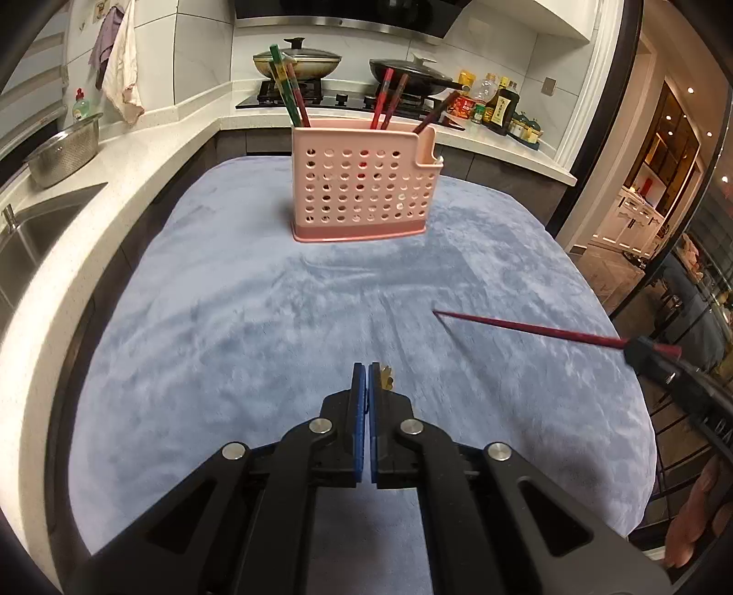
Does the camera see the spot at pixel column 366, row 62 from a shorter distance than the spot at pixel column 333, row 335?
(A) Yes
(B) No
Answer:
B
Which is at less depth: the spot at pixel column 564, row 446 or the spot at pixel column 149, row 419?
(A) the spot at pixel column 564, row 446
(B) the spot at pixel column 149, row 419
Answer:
B
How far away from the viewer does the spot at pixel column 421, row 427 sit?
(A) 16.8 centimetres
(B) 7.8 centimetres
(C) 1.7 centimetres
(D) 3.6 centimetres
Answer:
B
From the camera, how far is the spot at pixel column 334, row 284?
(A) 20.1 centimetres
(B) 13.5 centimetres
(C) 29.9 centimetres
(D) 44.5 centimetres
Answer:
C
